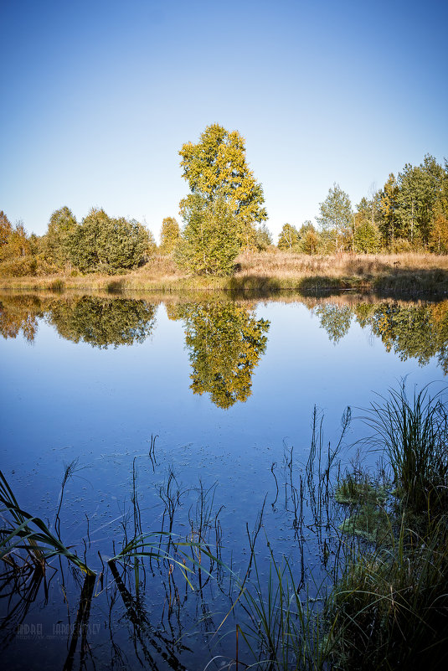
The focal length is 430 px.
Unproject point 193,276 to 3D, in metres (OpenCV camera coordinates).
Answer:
(-2.09, -4.12, 29.58)

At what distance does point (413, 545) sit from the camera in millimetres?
2668

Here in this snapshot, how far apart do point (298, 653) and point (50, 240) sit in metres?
52.7

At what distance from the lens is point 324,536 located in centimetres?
294

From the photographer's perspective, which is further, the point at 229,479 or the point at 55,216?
the point at 55,216

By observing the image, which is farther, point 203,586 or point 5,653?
point 203,586

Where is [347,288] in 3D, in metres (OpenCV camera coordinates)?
(7.48, -2.85, 25.97)

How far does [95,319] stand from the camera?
15359mm

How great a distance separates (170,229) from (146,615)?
66395 millimetres

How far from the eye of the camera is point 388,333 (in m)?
10.7

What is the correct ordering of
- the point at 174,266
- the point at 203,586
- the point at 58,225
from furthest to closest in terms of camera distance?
the point at 58,225
the point at 174,266
the point at 203,586

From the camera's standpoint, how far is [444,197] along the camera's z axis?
1638 inches

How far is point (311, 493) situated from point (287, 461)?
0.55 metres

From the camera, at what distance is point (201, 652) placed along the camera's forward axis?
2020 millimetres

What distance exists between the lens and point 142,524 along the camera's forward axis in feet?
9.84

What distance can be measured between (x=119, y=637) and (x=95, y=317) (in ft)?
47.7

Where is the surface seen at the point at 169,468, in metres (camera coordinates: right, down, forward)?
(-0.50, 1.23, 3.94)

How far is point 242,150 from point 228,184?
12.2 feet

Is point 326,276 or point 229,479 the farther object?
point 326,276

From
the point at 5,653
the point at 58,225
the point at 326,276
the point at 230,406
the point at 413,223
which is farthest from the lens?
the point at 58,225

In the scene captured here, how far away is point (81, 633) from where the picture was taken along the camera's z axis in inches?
84.0

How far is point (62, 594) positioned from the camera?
240 centimetres

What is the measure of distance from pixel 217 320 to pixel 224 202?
2121 cm
